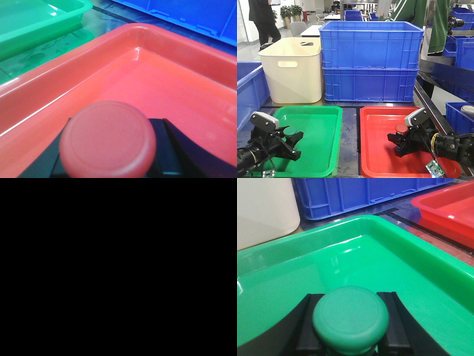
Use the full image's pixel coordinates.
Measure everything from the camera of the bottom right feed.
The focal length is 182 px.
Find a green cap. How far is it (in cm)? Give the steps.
Position in the image: (350, 318)
Edges: (327, 293), (375, 344)
Apparent size = √((375 − 327)² + (344 − 293)²) = 70 px
Real size ≈ 3.5 cm
Depth = focal length × real size / apparent size = 182 × 3.5 / 70 = 9.1 cm
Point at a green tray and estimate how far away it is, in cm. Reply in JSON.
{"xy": [359, 255], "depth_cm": 27.0}
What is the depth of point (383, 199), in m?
0.426
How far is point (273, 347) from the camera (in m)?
0.063
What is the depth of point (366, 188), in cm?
39.7
